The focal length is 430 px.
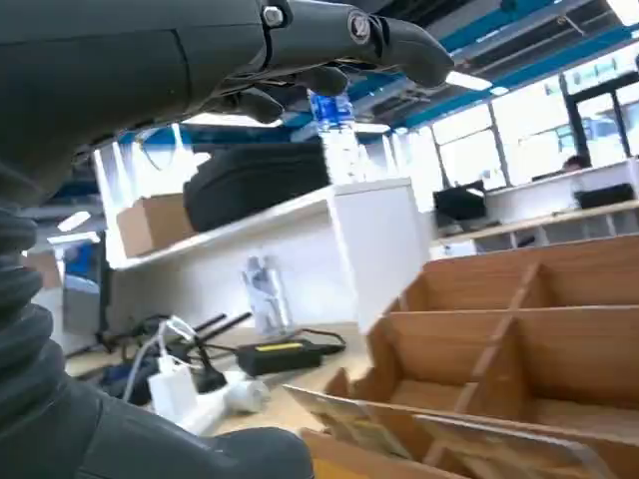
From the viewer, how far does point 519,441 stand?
109 millimetres

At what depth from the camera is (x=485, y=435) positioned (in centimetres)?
11.8

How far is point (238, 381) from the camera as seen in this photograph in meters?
0.532

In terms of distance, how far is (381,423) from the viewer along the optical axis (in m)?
0.176

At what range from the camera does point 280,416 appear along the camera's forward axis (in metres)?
0.465

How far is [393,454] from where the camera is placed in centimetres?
19.0
